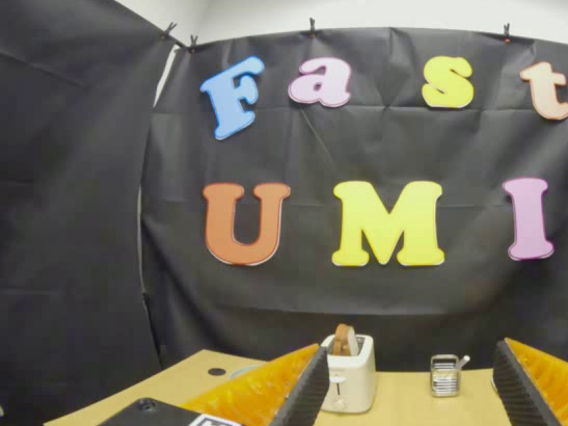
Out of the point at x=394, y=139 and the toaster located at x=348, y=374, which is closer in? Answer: the toaster located at x=348, y=374
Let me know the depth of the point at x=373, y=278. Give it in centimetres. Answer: ~98.2 centimetres
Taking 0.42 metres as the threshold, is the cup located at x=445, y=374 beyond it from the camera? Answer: yes
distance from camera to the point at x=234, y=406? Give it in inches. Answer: ~3.8 inches
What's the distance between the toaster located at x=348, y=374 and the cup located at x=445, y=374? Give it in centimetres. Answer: ~24.9 centimetres
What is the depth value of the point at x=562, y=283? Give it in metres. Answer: ~0.781 metres
